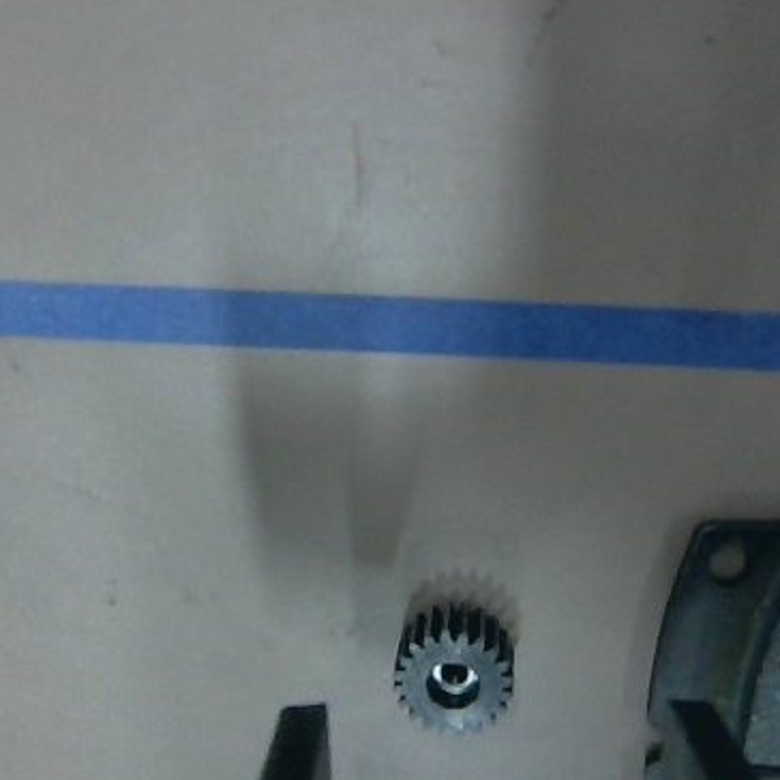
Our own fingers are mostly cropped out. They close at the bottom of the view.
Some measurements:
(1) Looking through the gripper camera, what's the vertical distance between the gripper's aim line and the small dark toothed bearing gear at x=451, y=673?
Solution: Relative to where the jaws point in the wrist view, the small dark toothed bearing gear at x=451, y=673 is 0.2 inches up.
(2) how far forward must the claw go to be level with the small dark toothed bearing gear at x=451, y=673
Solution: The forward offset of the small dark toothed bearing gear at x=451, y=673 from the gripper's fingertips along the tool axis is 0.9 inches.
